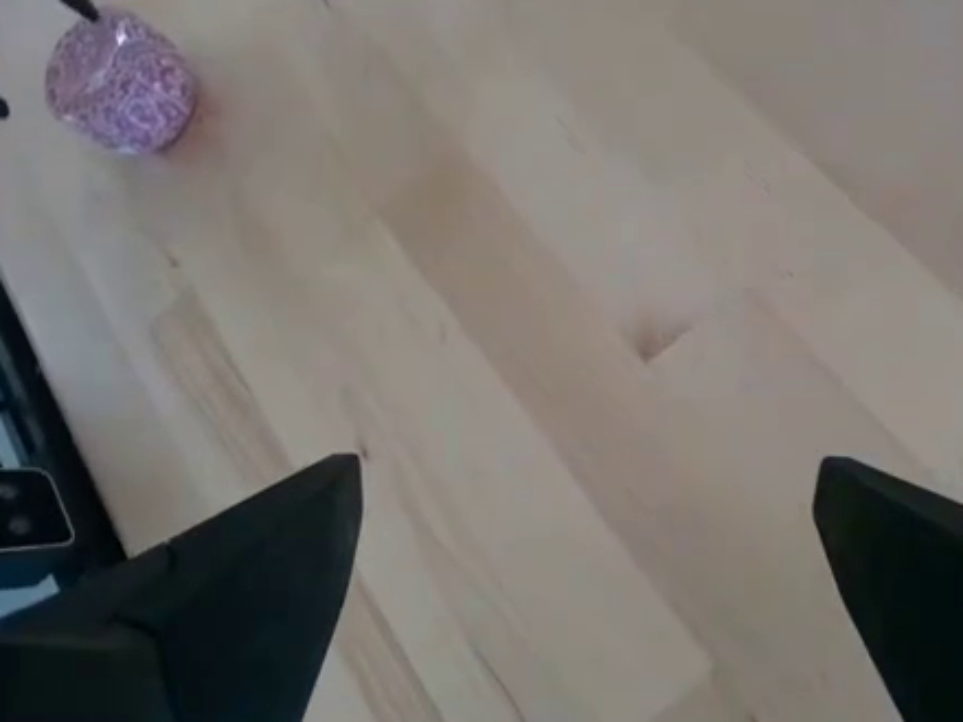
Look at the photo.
Query: Compute the lateral displacement of the pink holder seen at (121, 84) from the center of the fingertips. Report lengths in cm. Just the number. Positive means left.
Result: 20
Query: Up-down offset from the TCP line to the pink holder, per the wrist camera (cm)? Just the number. Count up as positive.
Result: 6
